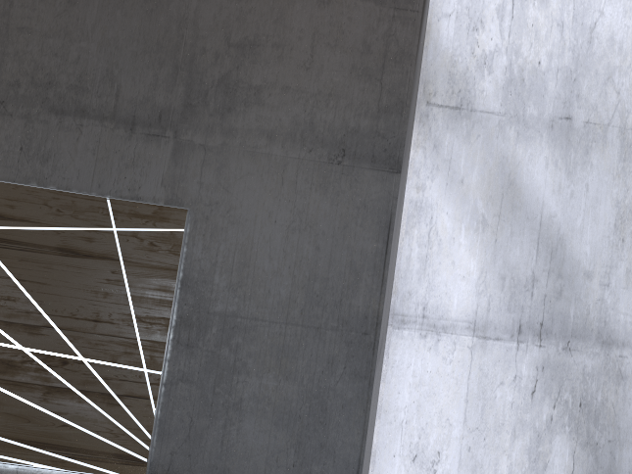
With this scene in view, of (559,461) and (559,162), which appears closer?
(559,461)

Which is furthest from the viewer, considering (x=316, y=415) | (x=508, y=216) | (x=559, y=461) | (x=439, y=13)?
(x=316, y=415)

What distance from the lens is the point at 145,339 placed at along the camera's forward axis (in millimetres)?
4738

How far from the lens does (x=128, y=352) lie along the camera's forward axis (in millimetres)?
4716

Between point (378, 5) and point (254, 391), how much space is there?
7.72ft

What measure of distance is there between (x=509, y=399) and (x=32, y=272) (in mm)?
4033

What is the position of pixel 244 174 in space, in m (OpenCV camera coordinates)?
(-0.39, -0.33, 5.04)

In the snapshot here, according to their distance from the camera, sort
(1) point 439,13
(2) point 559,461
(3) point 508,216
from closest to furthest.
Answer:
(2) point 559,461
(3) point 508,216
(1) point 439,13

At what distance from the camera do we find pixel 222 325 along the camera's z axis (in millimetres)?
4780

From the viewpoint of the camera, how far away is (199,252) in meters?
4.91

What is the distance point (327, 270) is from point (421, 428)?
11.8ft

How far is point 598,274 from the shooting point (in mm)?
1321

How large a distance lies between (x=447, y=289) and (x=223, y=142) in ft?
12.8

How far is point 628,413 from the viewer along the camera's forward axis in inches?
49.3

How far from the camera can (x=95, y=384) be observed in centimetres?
467

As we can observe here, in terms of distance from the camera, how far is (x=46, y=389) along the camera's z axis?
465 cm

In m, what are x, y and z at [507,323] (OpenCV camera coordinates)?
(0.29, 0.13, 1.30)

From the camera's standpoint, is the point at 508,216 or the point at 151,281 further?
the point at 151,281

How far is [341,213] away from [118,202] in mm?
1229

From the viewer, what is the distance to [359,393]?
465 centimetres

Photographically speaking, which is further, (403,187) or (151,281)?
(151,281)

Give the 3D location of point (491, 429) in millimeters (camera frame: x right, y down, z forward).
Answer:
(263, 284, 1253)

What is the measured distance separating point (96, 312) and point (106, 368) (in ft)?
1.02
